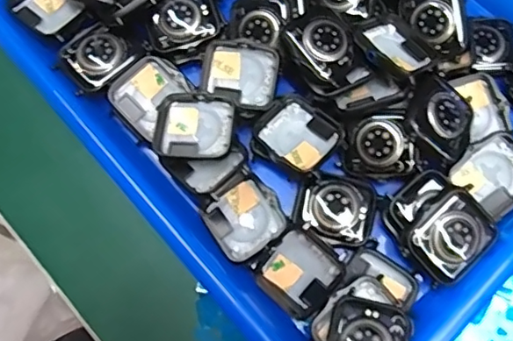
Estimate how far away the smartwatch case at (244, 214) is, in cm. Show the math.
Edge pixels: (215, 240), (276, 196)
Physical span ≈ 4.1 cm
Apparent span = √((276 − 215)² + (240 − 196)²) = 75 px
Focal length ≈ 540 px
Distance from the camera = focal length × physical span ÷ apparent span = 540 × 4.1 ÷ 75 = 29.5 cm
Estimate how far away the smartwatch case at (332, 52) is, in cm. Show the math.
Edge pixels: (305, 12), (346, 91)
Physical span ≈ 4.9 cm
Apparent span = √((346 − 305)² + (91 − 12)²) = 89 px
Distance from the camera = focal length × physical span ÷ apparent span = 540 × 4.9 ÷ 89 = 29.7 cm
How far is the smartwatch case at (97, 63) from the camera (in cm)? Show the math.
Edge pixels: (80, 89), (136, 41)
Physical span ≈ 4.3 cm
Apparent span = √((136 − 80)² + (89 − 41)²) = 74 px
Distance from the camera = focal length × physical span ÷ apparent span = 540 × 4.3 ÷ 74 = 31.4 cm
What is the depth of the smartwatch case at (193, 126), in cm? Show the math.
Edge pixels: (155, 126), (234, 126)
Physical span ≈ 4.3 cm
Apparent span = 234 − 155 = 79 px
Distance from the camera = focal length × physical span ÷ apparent span = 540 × 4.3 ÷ 79 = 29.4 cm
